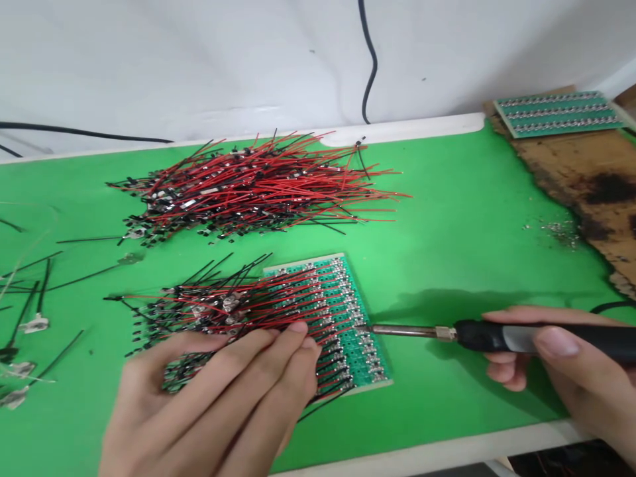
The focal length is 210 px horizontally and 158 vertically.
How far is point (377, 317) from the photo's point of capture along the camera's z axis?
0.559 ft

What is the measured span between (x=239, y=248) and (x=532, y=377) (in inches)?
9.30

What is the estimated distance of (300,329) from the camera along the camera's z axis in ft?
0.49

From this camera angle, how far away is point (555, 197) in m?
0.20

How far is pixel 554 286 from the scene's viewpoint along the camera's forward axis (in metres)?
0.17

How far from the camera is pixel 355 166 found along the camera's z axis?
0.22 metres

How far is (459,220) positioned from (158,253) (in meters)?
0.28

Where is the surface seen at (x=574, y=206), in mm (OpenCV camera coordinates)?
(247, -41, 193)

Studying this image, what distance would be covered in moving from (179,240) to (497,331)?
251 mm

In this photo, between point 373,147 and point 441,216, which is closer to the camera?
point 441,216

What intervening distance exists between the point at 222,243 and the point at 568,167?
14.14 inches

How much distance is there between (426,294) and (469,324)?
49 mm

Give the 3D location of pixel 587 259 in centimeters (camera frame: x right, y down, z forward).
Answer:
(24.4, 2.5, 18.1)

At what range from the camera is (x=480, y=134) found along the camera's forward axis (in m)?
0.23

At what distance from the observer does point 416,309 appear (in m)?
0.17

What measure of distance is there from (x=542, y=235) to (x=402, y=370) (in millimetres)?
203

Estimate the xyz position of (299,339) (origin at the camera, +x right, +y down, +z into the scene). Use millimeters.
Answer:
(-12, 88, 139)

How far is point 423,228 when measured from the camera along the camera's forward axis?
7.69 inches

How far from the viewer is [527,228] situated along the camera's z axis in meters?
0.19
